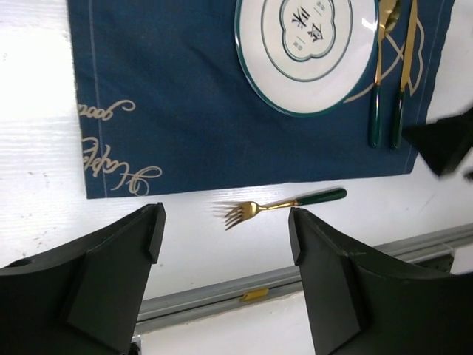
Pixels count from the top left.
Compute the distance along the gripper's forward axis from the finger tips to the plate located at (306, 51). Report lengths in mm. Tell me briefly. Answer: 237mm forward.
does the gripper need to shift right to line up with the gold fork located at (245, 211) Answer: yes
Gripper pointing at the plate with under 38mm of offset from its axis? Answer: no
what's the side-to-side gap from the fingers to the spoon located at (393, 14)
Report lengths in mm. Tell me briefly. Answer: About 196mm to the right.
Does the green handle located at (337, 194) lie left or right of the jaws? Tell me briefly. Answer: Hmm, right.
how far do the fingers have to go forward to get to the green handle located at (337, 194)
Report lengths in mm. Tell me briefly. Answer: 164mm in the pointing direction.
